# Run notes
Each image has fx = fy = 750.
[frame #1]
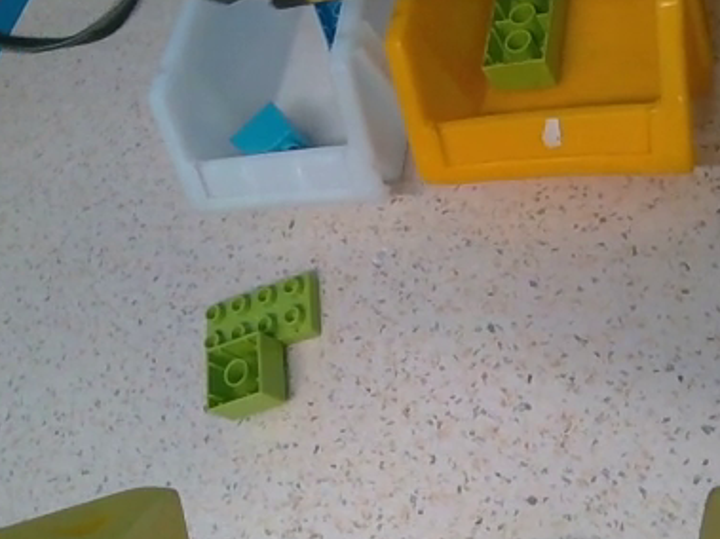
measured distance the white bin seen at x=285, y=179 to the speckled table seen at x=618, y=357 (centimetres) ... 17.8
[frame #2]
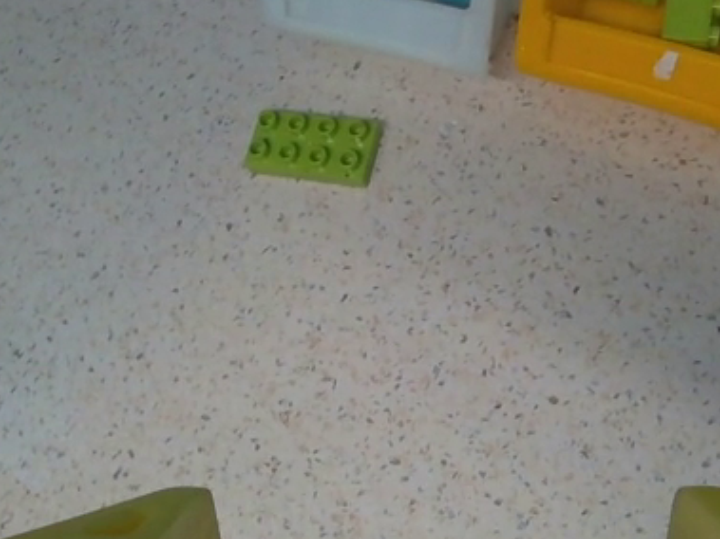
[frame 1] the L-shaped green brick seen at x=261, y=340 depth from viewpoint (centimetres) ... 35.5
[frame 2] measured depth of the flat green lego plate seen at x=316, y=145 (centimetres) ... 36.3
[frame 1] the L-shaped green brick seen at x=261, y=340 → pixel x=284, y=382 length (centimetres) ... 2.3
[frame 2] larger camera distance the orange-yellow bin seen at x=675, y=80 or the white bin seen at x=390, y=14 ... white bin
